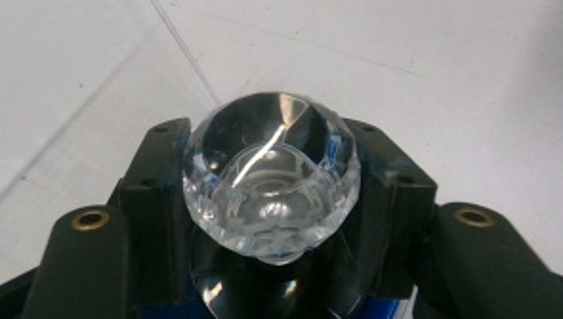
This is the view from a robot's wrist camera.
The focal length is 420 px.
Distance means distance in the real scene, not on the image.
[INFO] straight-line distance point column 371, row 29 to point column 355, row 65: 1.0 inches
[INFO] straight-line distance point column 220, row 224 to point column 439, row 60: 6.0 inches
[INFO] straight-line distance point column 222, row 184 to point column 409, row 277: 1.7 inches
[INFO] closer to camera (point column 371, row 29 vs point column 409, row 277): point column 409, row 277
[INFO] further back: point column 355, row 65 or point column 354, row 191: point column 355, row 65
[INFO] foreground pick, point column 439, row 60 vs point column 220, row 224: point column 220, row 224
